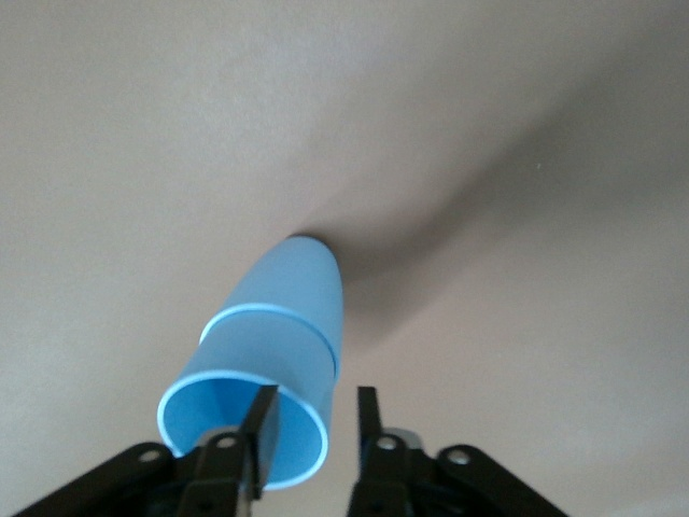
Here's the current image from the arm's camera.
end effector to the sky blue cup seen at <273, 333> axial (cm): 2.6
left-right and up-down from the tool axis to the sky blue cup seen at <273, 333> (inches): left: 0.9, then up: 1.0
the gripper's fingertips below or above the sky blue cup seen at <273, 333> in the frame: below
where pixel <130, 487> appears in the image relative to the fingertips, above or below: below
